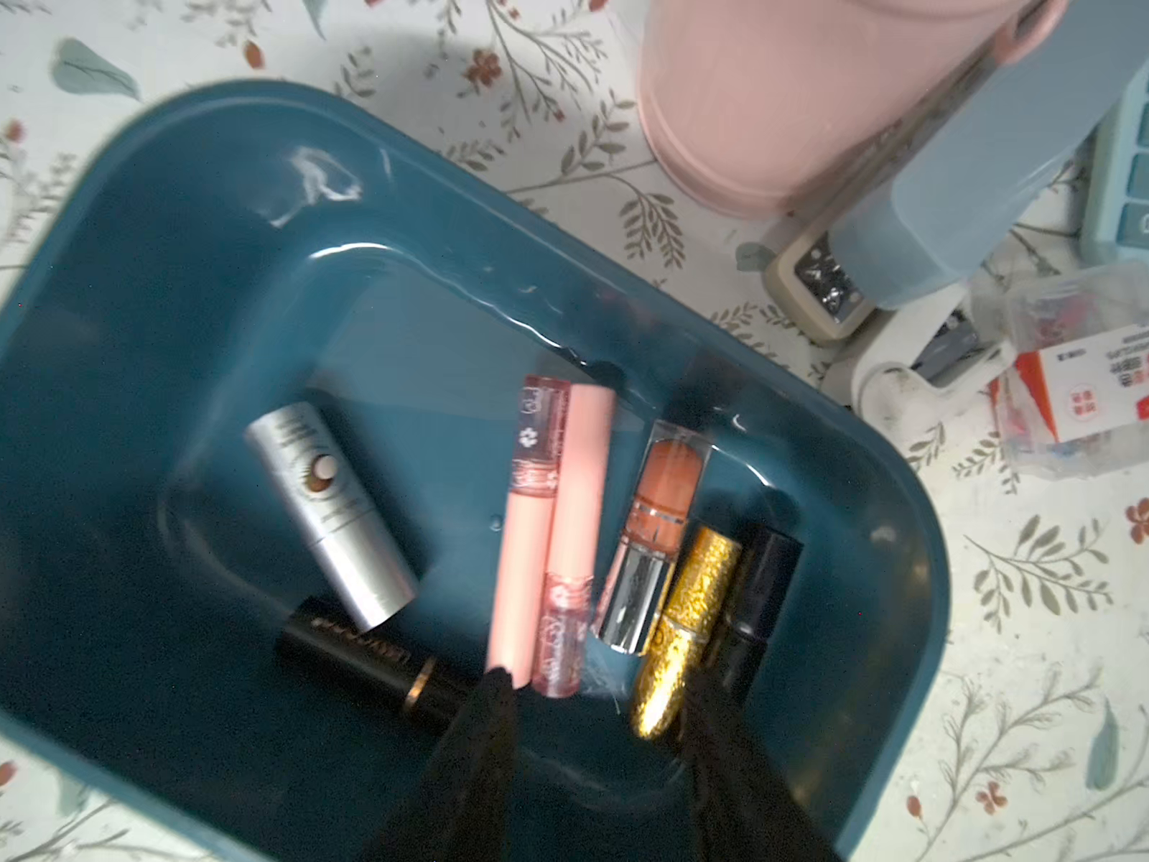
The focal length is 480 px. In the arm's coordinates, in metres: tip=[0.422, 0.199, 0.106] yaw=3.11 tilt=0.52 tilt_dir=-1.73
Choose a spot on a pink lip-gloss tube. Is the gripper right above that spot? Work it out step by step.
Pink lip-gloss tube: at (562, 633)
Spot straight below the gripper: (595, 587)
Gap right in the picture ≈ -0.012 m
Gap up in the picture ≈ -0.014 m
Picture right, in the arm's axes = (cos(yaw), sin(yaw)) = (cos(3.11), sin(3.11)) = (-1.000, 0.032)
Picture up, in the arm's axes = (-sin(yaw), cos(yaw)) = (-0.032, -1.000)
Move = gap right · picture right + gap up · picture up = -0.012 · (-1.000, 0.032) + (-0.014) · (-0.032, -1.000) = (0.012, 0.014) m
Goal = tip + move = (0.422, 0.199) + (0.012, 0.014) = (0.434, 0.213) m
Length of the move = √(0.012² + 0.014²) = 0.018 m
Lined up (within 0.02 m)? 0.018 < 0.02, so yes
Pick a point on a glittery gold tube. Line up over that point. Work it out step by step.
Glittery gold tube: at (677, 644)
Spot straight below the gripper: (595, 587)
Gap right in the picture ≈ 0.030 m
Gap up in the picture ≈ -0.018 m
Picture right, in the arm's axes = (cos(yaw), sin(yaw)) = (cos(3.11), sin(3.11)) = (-1.000, 0.032)
Picture up, in the arm's axes = (-sin(yaw), cos(yaw)) = (-0.032, -1.000)
Move = gap right · picture right + gap up · picture up = 0.030 · (-1.000, 0.032) + (-0.018) · (-0.032, -1.000) = (-0.029, 0.019) m
Goal = tip + move = (0.422, 0.199) + (-0.029, 0.019) = (0.393, 0.218) m
Length of the move = √((-0.029)² + 0.019²) = 0.035 m
Lined up before moving (within 0.02 m)? 0.035 ≥ 0.02, so no
